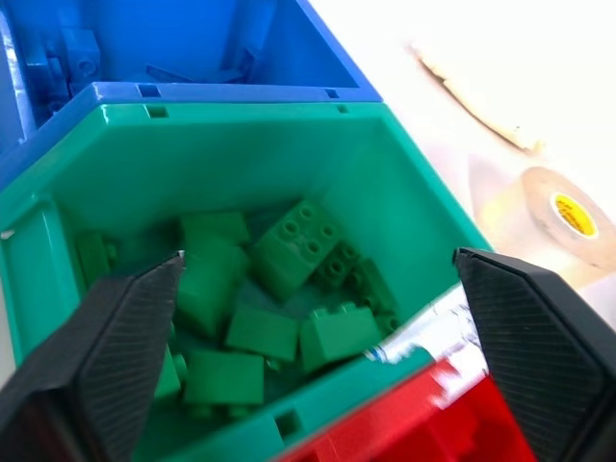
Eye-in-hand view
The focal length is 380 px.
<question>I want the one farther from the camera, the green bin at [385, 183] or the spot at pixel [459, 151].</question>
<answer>spot at pixel [459, 151]</answer>
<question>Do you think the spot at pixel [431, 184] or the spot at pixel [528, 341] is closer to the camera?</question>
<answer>spot at pixel [528, 341]</answer>
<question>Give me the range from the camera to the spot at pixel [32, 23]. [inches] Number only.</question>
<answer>7.1</answer>
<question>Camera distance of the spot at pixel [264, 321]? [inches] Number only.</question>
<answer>6.8</answer>
